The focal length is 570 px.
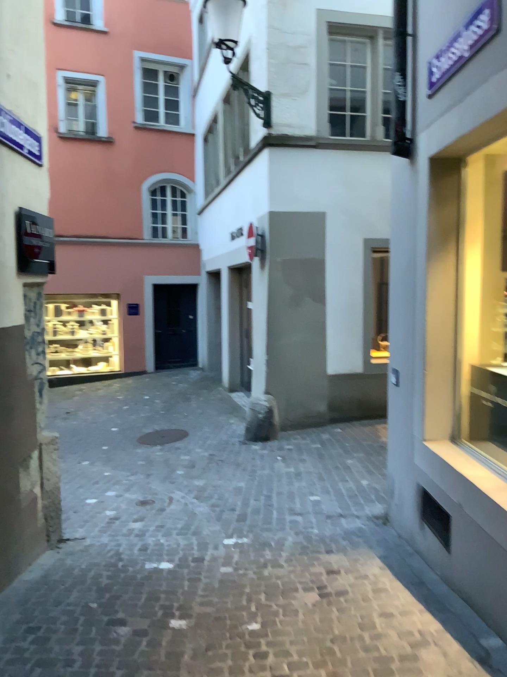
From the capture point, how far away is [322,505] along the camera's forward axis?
4.63 meters

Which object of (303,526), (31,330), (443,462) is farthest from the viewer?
(303,526)

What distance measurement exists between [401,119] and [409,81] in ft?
0.75

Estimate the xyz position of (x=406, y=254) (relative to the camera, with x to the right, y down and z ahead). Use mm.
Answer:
(1011, -505, 3705)

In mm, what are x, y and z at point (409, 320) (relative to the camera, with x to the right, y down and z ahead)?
(1009, -71, 3637)

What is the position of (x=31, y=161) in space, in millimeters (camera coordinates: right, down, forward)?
(-1414, -1086, 3623)

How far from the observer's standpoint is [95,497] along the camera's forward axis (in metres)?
4.95

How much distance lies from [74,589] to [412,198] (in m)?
3.05

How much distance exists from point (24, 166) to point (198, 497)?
3025mm

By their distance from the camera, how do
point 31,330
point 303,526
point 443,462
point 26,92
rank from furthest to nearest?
point 303,526 > point 31,330 > point 26,92 > point 443,462

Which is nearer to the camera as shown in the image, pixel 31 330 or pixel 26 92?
pixel 26 92

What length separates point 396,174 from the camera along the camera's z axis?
3826 mm

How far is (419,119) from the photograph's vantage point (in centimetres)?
335

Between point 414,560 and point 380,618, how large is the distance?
0.80 meters

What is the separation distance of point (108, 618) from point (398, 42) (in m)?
3.76

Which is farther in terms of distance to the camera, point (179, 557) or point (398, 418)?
point (398, 418)

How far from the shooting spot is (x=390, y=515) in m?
4.10

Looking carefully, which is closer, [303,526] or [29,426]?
[29,426]

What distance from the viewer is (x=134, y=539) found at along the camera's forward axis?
13.2 ft

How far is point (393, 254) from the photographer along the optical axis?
3939mm

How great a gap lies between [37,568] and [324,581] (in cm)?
173

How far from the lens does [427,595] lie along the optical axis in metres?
2.92

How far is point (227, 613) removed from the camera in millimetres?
2850
